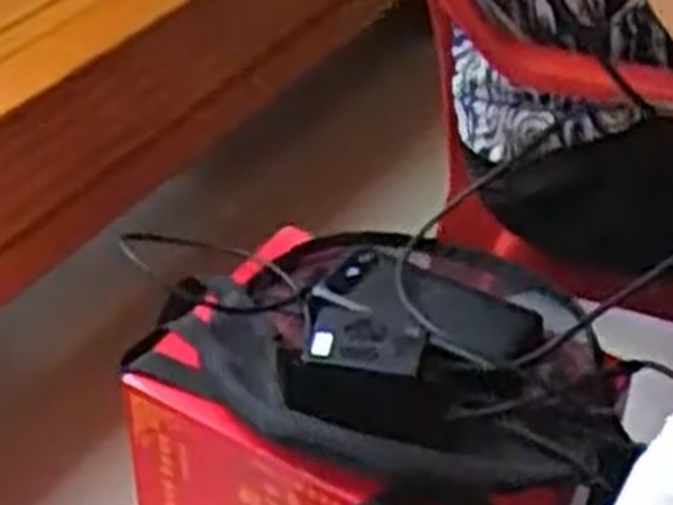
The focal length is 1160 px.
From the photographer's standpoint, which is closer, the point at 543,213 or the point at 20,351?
the point at 543,213

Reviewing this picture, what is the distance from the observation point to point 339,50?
1302mm

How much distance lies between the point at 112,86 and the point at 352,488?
53.0 cm

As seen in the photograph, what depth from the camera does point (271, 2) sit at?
4.112 feet

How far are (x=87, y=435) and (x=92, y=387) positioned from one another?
0.05 meters

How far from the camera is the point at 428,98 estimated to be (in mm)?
1340

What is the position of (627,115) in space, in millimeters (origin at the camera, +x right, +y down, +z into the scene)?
(190, -90, 776)

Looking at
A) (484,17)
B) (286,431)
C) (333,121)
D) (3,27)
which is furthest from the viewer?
(333,121)

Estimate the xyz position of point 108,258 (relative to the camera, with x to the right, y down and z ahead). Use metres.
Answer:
(-0.217, 0.006, 1.086)

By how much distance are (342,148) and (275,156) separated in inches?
3.19

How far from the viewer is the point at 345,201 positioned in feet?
4.48

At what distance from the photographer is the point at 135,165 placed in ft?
3.86

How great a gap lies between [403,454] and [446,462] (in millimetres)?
27

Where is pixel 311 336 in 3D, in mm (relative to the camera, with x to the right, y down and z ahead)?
(-17, 54, 749)

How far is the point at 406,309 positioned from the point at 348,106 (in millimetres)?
597

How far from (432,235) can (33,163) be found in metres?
0.38

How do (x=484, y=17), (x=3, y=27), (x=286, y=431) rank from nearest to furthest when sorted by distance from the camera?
(x=286, y=431), (x=484, y=17), (x=3, y=27)

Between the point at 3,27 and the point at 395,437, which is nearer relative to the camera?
the point at 395,437

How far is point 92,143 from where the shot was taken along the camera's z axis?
42.65 inches

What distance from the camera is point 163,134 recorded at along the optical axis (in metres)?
1.21

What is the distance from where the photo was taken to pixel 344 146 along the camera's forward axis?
134.6 centimetres

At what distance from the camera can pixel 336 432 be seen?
716 mm
